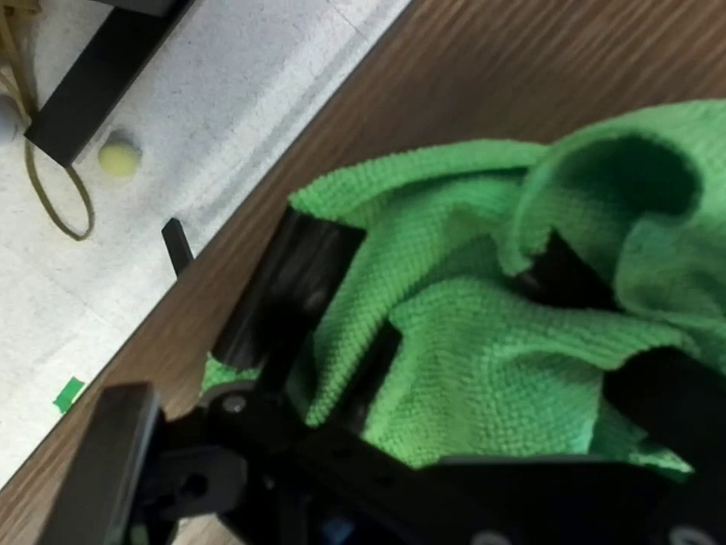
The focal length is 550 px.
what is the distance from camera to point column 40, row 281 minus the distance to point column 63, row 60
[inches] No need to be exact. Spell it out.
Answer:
Five inches
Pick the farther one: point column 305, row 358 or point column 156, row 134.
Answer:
Point column 156, row 134
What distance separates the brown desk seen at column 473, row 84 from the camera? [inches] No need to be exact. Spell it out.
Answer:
Six inches
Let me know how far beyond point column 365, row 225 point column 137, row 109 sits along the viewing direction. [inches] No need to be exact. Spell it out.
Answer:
Twenty-seven inches
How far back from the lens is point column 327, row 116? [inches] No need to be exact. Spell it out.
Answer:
Six inches
